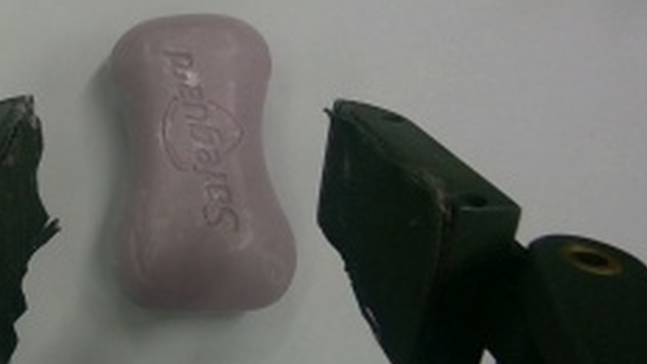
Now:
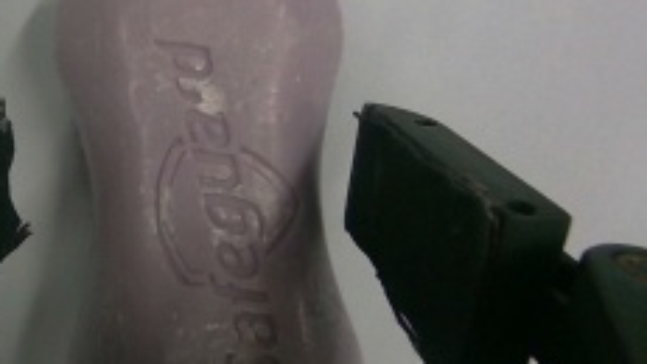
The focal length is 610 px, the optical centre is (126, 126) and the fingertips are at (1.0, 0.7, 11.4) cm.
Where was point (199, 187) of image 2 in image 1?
[186, 120]
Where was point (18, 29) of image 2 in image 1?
[88, 79]
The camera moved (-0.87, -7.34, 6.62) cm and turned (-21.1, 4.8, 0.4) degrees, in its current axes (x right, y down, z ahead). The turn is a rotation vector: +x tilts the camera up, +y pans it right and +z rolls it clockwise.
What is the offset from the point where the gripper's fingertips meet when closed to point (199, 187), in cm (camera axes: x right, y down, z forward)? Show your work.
Match in image 1: (186, 120)
Lens distortion: small
Corrected for the turn = (186, 120) rotated by (21.1, -4.8, -0.4) degrees = (136, -116)
Shift in y = -116 - 187 = -303 px
Pixels from centre = -116 - 126 = -242 px
Depth = (focal length * move down - pixels from centre * move ahead) / shift = (610 * (-7.34) - (-242) * 6.62) / (-303) = (-4477.4 - (-1602.04)) / (-303) = -2875.36 / (-303) = 9.5 cm
Right of the camera = (x - centre x) * depth / focal length = (199 - 126) * 9.5 / 610 = 1.1 cm
Down from the camera = (y - centre y) * depth / focal length = (187 - 126) * 9.5 / 610 = 0.9 cm
From the fingertips = (right, down, depth) - fingertips = (1.1, 0.9, 9.5) - (1.0, 0.7, 11.4) = (0.1, 0.2, -1.9) cm
Between the fingers? yes
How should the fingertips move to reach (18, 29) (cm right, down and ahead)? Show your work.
Match in image 1: (88, 79)
Lens distortion: small
Corrected for the turn = (88, 79) rotated by (21.1, -4.8, -0.4) degrees = (28, -166)
Shift in y = -166 - 29 = -195 px
Pixels from centre = -166 - 126 = -292 px
Depth = (focal length * move down - pixels from centre * move ahead) / shift = (610 * (-7.34) - (-292) * 6.62) / (-195) = (-4477.4 - (-1933.04)) / (-195) = -2544.36 / (-195) = 13.0 cm
Right of the camera = (x - centre x) * depth / focal length = (18 - 126) * 13.0 / 610 = -2.3 cm
Down from the camera = (y - centre y) * depth / focal length = (29 - 126) * 13.0 / 610 = -2.1 cm
From the fingertips = (right, down, depth) - fingertips = (-2.3, -2.1, 13.0) - (1.0, 0.7, 11.4) = (-3.3, -2.8, 1.6) cm
Between the fingers? no
